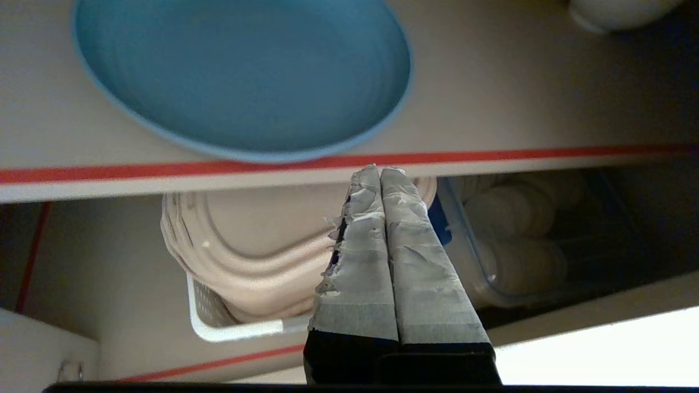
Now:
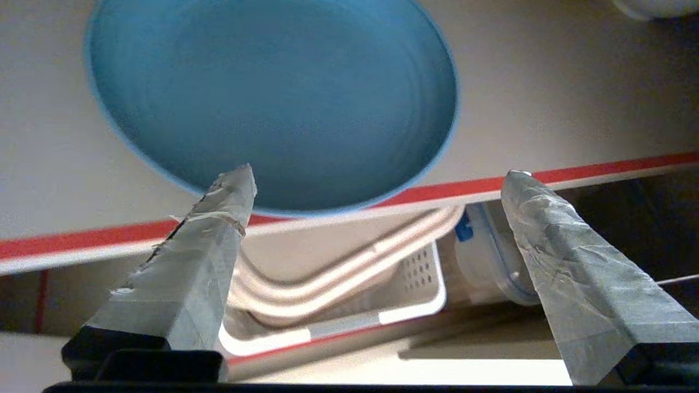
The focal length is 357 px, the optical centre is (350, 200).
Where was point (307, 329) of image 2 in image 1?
[279, 320]
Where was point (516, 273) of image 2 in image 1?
[494, 275]
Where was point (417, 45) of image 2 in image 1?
[379, 36]
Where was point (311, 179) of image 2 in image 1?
[271, 136]
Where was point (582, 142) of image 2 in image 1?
[534, 127]
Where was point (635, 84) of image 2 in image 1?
[587, 83]
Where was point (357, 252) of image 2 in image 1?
[326, 231]
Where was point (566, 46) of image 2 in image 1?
[522, 48]
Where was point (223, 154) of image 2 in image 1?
[193, 112]
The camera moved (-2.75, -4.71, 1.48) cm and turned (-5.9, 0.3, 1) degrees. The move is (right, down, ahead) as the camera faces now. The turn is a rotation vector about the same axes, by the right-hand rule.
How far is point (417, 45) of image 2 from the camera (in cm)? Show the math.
In image 1: (379, 36)
Lens distortion: small
Corrected for the turn = (379, 36) rotated by (5.9, -0.3, -1) degrees = (375, -11)
Shift in y = -11 - 45 = -56 px
Pixels from centre = -11 - 200 = -211 px
Depth = (focal length * move down - pixels from centre * move ahead) / shift = (357 * (-4.71) - (-211) * 1.48) / (-56) = (-1681.47 - (-312.28)) / (-56) = -1369.19 / (-56) = 24.4 cm
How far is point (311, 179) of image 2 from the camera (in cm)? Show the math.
In image 1: (271, 136)
Lens distortion: small
Corrected for the turn = (271, 136) rotated by (5.9, -0.3, -1) degrees = (266, 99)
Shift in y = 99 - 179 = -80 px
Pixels from centre = 99 - 200 = -101 px
Depth = (focal length * move down - pixels from centre * move ahead) / shift = (357 * (-4.71) - (-101) * 1.48) / (-80) = (-1681.47 - (-149.48)) / (-80) = -1531.99 / (-80) = 19.1 cm
